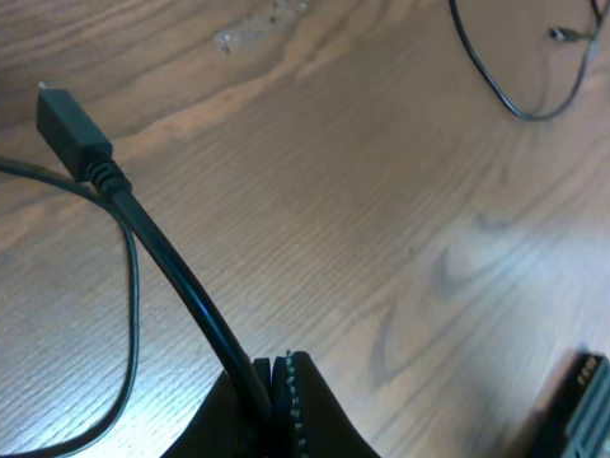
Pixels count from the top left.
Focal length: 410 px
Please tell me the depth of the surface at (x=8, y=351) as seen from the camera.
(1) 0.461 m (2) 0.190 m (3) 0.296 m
(2)
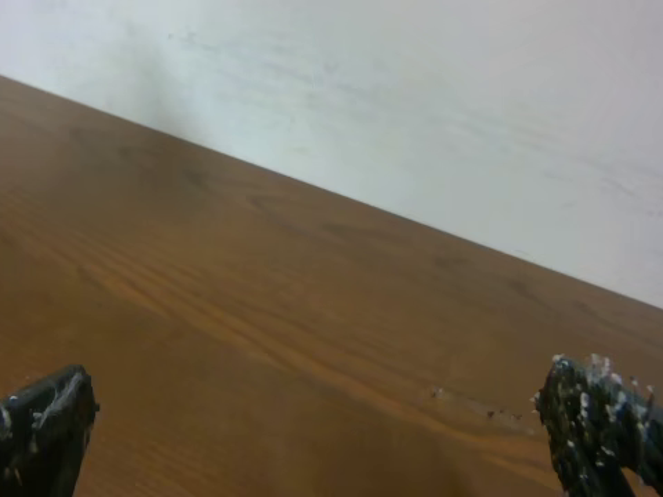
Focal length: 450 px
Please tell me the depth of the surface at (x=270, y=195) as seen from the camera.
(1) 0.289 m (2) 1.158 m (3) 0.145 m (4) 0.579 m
(4)
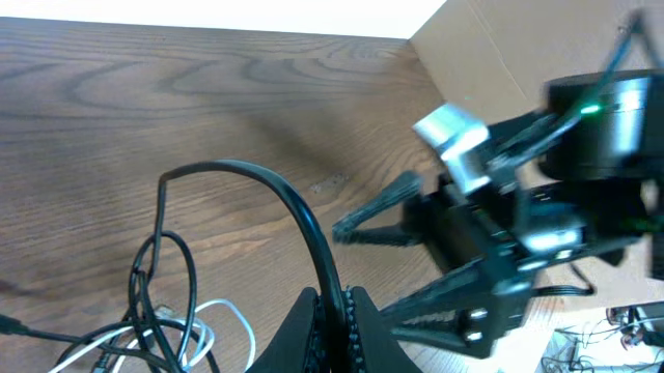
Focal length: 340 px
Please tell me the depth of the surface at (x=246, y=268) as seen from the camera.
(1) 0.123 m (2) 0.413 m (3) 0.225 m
(2)
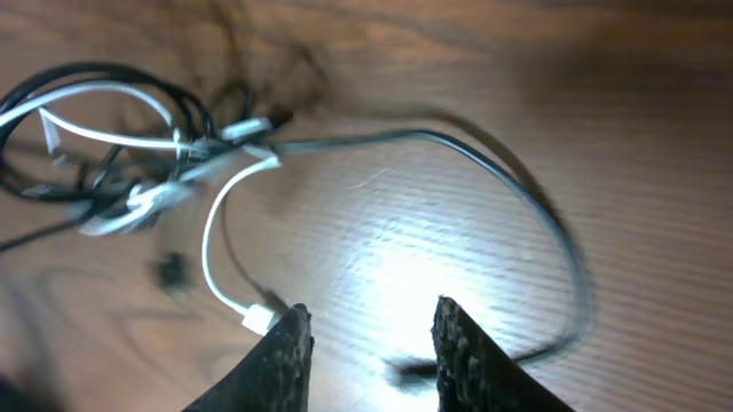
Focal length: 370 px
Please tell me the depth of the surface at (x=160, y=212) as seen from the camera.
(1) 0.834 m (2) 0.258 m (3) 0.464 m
(2)
